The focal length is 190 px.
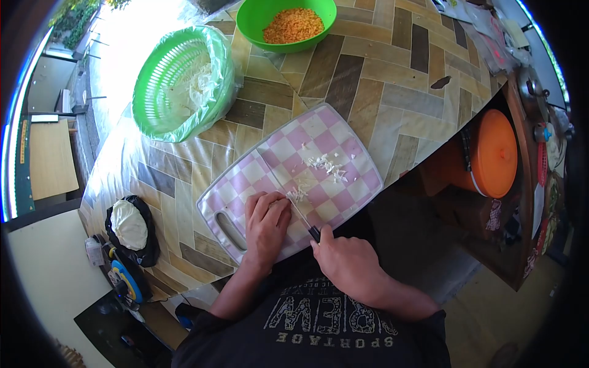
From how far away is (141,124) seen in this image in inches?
10.19

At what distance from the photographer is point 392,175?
0.35m

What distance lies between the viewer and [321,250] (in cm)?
28.5

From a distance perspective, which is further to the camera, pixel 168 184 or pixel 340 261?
pixel 168 184

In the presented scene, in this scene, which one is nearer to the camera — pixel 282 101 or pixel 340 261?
pixel 340 261

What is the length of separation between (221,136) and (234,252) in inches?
9.95

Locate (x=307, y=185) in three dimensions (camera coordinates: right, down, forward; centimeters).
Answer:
(2.8, 1.2, 35.5)

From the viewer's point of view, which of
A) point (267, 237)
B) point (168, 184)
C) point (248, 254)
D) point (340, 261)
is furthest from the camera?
point (168, 184)

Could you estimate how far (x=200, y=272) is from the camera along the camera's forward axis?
41.6 centimetres

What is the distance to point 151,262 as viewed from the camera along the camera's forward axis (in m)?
0.42

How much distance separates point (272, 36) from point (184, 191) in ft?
1.32

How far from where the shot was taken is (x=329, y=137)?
335mm

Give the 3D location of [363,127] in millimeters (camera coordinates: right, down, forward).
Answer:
(140, -101, 345)

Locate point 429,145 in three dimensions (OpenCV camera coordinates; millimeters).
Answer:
(303, -75, 332)

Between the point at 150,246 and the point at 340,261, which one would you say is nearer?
the point at 340,261

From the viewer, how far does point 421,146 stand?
1.095ft

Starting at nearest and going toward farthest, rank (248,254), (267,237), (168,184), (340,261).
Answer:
(340,261)
(267,237)
(248,254)
(168,184)

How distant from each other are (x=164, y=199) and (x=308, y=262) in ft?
1.25

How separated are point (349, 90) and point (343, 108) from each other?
0.04 metres

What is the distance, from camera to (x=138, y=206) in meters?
0.39

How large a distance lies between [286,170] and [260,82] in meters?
0.19

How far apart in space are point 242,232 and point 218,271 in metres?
0.14

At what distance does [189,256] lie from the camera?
1.362ft
